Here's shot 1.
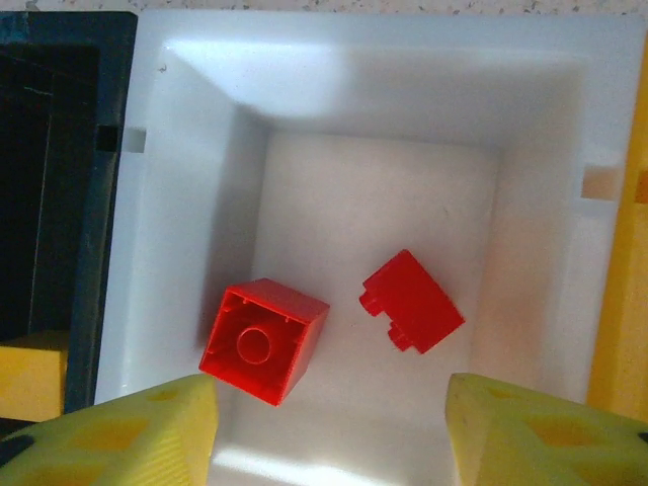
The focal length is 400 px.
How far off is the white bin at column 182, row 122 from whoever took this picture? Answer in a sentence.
From where the picture was taken, the white bin at column 182, row 122 is about 11.5cm away.
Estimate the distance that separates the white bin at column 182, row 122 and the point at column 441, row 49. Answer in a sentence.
The segment joining the white bin at column 182, row 122 and the point at column 441, row 49 has a length of 7.3cm.
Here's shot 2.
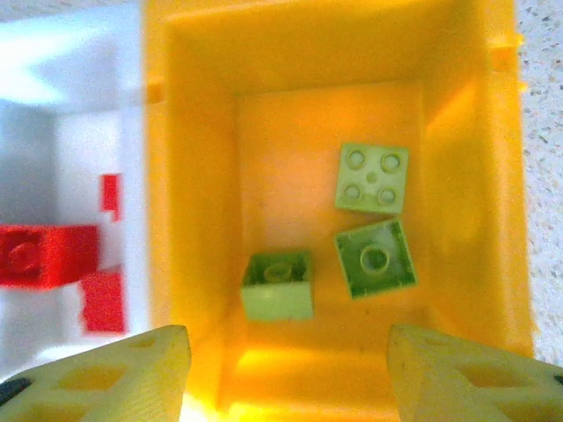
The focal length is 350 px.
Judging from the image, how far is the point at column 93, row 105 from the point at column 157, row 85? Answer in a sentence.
The estimated distance from the point at column 157, row 85 to the point at column 93, row 105 is 10.5cm.
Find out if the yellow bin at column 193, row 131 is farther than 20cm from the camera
No.
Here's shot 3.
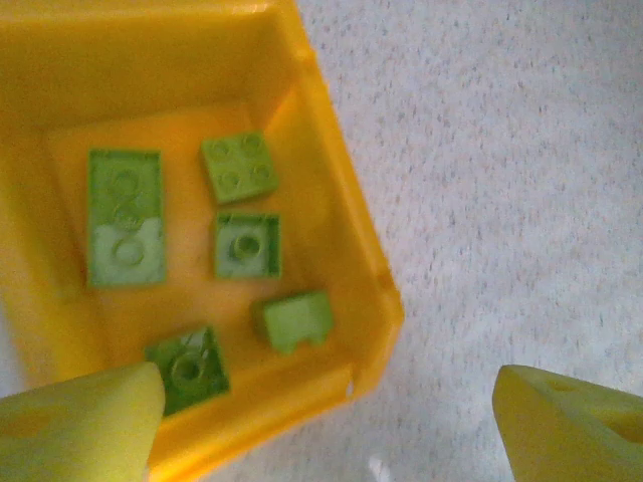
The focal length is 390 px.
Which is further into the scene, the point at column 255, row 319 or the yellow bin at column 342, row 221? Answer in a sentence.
Of the point at column 255, row 319 and the yellow bin at column 342, row 221, the more remote from the camera is the point at column 255, row 319.
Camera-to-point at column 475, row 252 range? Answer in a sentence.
The estimated depth of the point at column 475, row 252 from the camera is 26.5cm.
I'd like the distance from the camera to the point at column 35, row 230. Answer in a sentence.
Looking through the camera, the point at column 35, row 230 is about 12.2cm away.
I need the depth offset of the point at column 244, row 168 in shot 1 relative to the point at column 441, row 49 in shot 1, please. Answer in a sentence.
The difference in camera distance, the point at column 244, row 168 in shot 1 minus the point at column 441, row 49 in shot 1, is 6.9cm.
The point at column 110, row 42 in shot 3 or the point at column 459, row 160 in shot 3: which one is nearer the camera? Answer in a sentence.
Between the point at column 110, row 42 in shot 3 and the point at column 459, row 160 in shot 3, the one that comes first in depth is the point at column 110, row 42 in shot 3.
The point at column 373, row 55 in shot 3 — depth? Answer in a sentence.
Measured from the camera, the point at column 373, row 55 in shot 3 is 25.6cm away.
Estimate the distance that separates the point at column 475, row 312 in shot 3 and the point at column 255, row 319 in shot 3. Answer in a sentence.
The Euclidean distance from the point at column 475, row 312 in shot 3 to the point at column 255, row 319 in shot 3 measures 14.9cm.
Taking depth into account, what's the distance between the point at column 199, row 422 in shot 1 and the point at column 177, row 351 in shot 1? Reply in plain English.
Straight-line distance, the point at column 199, row 422 in shot 1 to the point at column 177, row 351 in shot 1: 5.5cm.
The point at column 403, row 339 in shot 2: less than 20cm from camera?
Yes.
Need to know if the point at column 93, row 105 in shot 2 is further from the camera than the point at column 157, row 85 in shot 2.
Yes.
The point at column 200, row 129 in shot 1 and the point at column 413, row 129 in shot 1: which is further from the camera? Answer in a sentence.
Of the point at column 200, row 129 in shot 1 and the point at column 413, row 129 in shot 1, the camera is farther from the point at column 413, row 129 in shot 1.
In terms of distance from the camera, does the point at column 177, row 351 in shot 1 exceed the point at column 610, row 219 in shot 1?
Yes.
